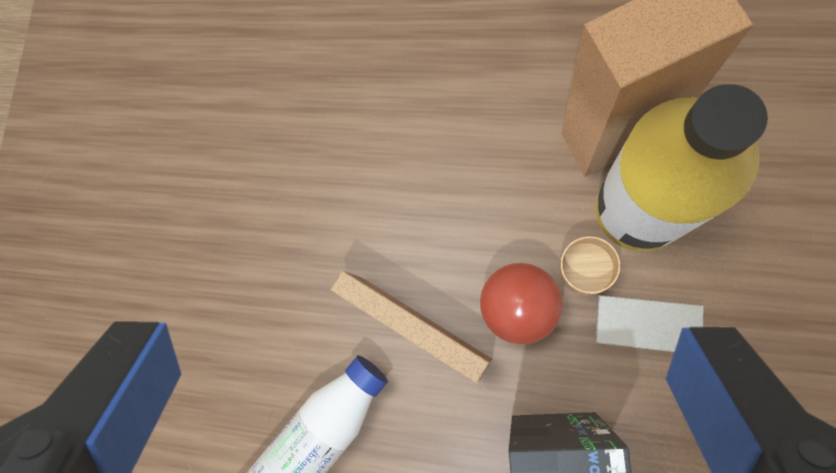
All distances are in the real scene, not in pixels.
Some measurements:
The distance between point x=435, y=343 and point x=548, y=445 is 0.11 meters.
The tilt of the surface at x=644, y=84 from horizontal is 90 deg.
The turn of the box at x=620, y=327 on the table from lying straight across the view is 7 deg.
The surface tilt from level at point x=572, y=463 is 0 deg.
